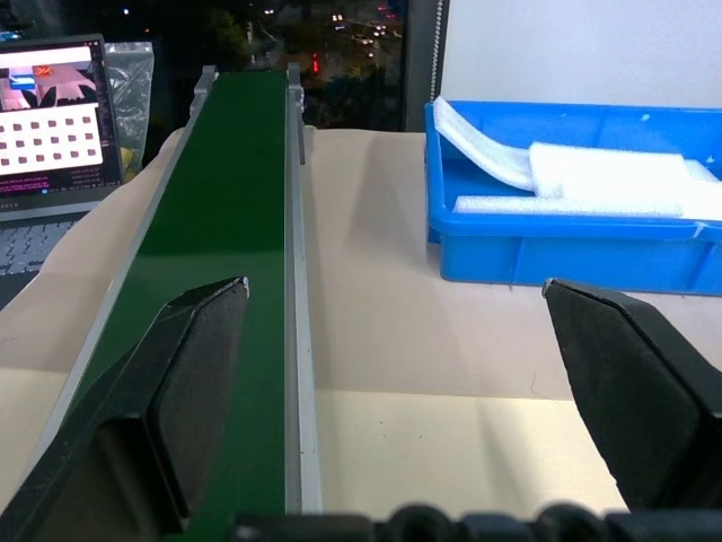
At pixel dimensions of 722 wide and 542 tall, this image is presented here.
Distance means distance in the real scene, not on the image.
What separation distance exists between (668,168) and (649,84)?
0.313 m

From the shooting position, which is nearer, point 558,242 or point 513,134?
point 558,242

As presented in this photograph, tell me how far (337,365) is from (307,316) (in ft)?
0.245

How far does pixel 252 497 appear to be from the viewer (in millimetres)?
123

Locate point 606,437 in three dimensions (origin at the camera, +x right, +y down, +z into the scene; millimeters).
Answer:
(44, 30, 78)

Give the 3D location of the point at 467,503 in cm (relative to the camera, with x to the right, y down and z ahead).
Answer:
(4.5, 9.7, 18.5)

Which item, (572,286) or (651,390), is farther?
(572,286)

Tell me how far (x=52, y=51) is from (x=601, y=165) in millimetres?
626

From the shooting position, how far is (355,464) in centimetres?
19.9

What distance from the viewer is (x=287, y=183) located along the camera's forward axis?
10.64 inches

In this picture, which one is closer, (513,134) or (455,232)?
(455,232)

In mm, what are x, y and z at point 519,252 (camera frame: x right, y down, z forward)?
(100, -12, 280)

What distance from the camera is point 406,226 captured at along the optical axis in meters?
0.359

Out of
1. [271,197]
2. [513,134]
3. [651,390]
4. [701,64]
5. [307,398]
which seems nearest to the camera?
[651,390]

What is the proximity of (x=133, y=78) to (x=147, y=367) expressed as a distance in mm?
852

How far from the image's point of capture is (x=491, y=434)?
0.211 meters

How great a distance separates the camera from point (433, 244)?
338 mm

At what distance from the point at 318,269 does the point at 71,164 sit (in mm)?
397

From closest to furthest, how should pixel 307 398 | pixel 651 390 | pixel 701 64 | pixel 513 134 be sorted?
pixel 651 390 → pixel 307 398 → pixel 513 134 → pixel 701 64

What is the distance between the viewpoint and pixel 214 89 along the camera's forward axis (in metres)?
0.433

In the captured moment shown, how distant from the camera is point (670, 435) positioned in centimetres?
6.4

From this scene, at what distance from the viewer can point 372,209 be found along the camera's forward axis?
14.97 inches

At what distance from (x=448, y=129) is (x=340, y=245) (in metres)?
0.140
